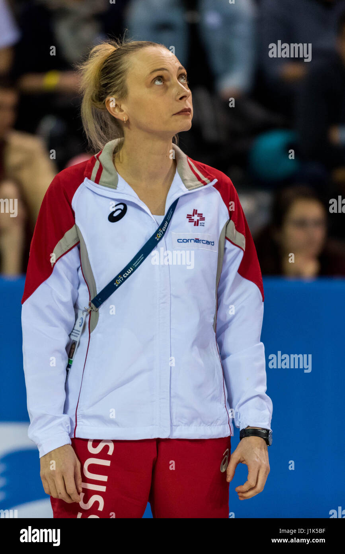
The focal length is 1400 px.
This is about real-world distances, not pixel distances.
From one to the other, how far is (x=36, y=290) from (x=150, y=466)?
54 cm

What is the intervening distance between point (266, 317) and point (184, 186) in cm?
126

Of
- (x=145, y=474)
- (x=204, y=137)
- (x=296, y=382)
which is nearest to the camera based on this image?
(x=145, y=474)

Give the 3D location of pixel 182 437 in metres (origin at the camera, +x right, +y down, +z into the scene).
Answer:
(0.02, 0.40, 3.53)

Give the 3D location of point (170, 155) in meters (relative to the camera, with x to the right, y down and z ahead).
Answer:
(-0.01, -0.33, 3.79)

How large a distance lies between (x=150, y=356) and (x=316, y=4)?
17.9 ft

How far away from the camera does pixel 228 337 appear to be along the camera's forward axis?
3.80 m

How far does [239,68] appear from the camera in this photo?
28.3 feet

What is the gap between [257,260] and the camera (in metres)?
3.92

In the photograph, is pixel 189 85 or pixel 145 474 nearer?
pixel 145 474

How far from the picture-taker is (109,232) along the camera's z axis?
11.7 feet

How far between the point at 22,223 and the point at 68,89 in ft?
7.05

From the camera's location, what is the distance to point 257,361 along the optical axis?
3740mm

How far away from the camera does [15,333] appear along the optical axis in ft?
15.9

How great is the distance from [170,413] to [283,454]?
1.42 meters

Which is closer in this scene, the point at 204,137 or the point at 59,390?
the point at 59,390

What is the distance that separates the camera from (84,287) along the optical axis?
3670mm

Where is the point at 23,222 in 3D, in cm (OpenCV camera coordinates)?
(-67, -24, 632)

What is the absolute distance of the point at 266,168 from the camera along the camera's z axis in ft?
26.7

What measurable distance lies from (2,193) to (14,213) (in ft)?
0.36

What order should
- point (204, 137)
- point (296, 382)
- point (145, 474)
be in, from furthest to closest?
point (204, 137), point (296, 382), point (145, 474)

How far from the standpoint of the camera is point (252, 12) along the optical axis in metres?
8.40

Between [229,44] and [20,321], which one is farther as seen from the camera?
[229,44]
